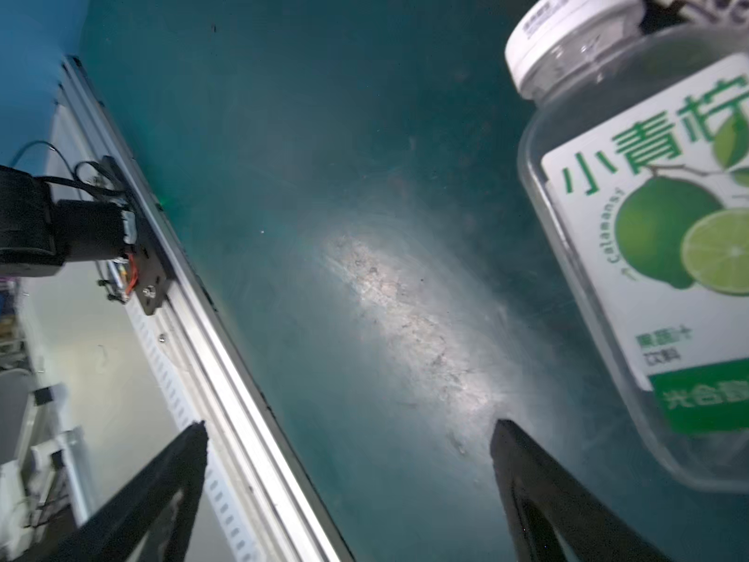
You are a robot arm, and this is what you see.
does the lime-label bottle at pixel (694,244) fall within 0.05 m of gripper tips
No
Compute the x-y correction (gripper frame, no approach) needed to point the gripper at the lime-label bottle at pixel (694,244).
0.109 m to the right, then 0.048 m up
